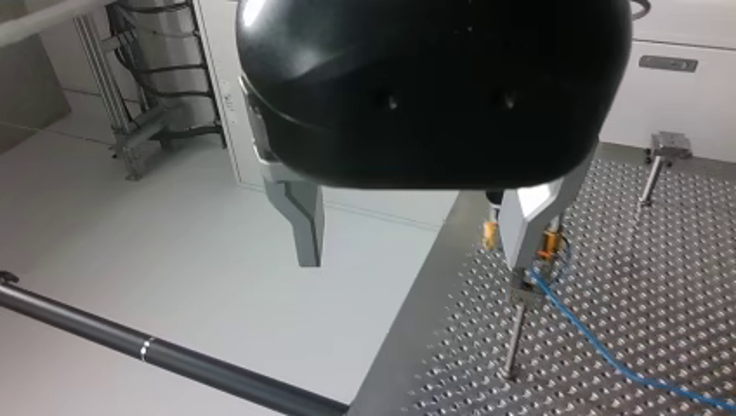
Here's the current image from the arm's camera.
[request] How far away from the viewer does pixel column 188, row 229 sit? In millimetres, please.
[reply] Somewhere near 1886mm.
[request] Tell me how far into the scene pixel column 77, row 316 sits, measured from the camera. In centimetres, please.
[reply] Maybe 64.8cm.
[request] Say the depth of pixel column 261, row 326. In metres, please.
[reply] About 1.530m.
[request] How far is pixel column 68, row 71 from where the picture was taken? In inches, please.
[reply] 94.8in or so.
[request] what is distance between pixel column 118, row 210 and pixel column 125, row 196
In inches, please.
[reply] ~3.7in
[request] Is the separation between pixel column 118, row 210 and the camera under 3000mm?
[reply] Yes
